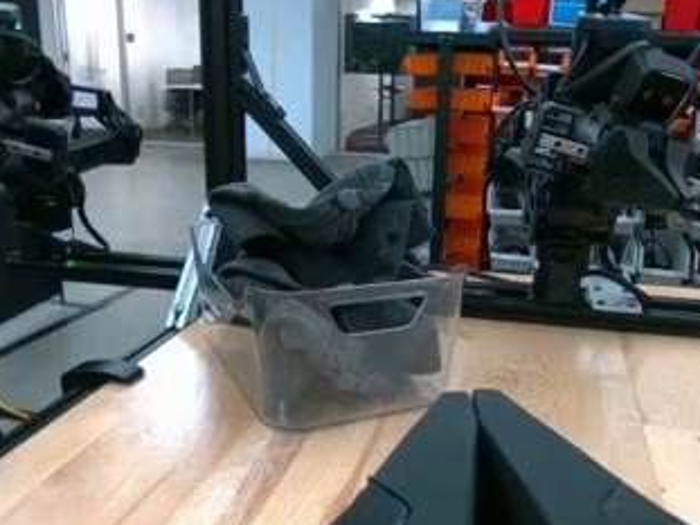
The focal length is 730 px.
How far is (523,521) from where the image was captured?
0.07 m

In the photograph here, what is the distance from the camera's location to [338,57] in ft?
16.14

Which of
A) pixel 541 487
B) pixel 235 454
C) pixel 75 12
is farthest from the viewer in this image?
pixel 75 12

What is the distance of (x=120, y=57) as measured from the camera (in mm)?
4526

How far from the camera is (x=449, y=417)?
0.298ft

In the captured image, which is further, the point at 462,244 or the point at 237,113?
the point at 462,244

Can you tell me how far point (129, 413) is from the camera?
0.55 meters

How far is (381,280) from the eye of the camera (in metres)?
0.59

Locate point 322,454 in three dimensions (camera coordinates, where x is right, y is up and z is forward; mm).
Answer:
(-18, -131, 496)

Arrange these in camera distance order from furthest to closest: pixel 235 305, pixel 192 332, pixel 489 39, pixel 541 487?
1. pixel 489 39
2. pixel 192 332
3. pixel 235 305
4. pixel 541 487

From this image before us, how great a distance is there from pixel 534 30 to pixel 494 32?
0.21m

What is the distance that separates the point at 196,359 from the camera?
25.65 inches

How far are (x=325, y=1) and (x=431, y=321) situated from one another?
4.68 metres

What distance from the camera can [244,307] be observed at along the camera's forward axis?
0.53 meters

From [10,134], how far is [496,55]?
7.269ft

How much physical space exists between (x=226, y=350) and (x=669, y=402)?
1.215 ft

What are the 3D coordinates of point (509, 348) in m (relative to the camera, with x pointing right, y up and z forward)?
(0.153, -0.082, 0.689)

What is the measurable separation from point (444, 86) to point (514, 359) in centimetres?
217.8

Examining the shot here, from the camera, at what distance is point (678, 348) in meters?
0.69

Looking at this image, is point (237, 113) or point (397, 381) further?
point (237, 113)

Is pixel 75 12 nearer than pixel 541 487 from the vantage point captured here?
No

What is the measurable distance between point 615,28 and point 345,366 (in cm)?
36.1

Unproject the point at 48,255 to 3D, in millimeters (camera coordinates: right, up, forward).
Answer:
(-359, 7, 897)
